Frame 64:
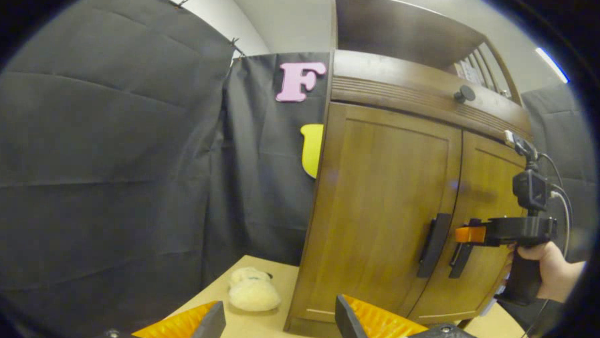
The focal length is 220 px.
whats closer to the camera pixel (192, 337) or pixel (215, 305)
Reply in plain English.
Checking pixel (192, 337) against pixel (215, 305), the one with less depth is pixel (192, 337).
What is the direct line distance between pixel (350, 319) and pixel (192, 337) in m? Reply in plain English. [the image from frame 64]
A straight line from pixel (350, 319) to pixel (192, 337) would be 0.082 m long.
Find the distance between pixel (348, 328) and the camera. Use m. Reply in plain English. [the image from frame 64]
The distance between the camera and pixel (348, 328) comes out to 0.081 m.
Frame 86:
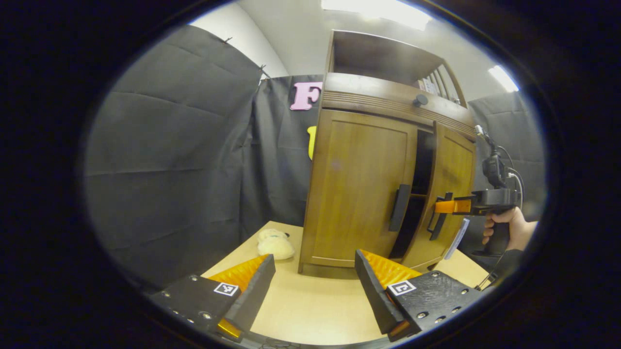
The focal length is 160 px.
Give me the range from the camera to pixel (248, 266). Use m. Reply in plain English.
Relative to the camera, pixel (248, 266) sits at a depth of 0.093 m.
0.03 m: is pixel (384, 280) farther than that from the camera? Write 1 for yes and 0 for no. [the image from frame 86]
1
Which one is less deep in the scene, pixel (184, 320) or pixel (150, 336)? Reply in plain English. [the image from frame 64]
Pixel (184, 320) and pixel (150, 336) differ in depth, and the closer of them is pixel (150, 336).
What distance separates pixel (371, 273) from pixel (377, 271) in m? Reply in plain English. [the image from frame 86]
In the real scene, pixel (371, 273) and pixel (377, 271) are separated by 0.007 m, point to point.
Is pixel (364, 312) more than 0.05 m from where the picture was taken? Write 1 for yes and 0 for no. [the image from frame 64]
1
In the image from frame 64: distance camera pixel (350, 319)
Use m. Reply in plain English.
Looking through the camera, pixel (350, 319) is about 0.084 m away.
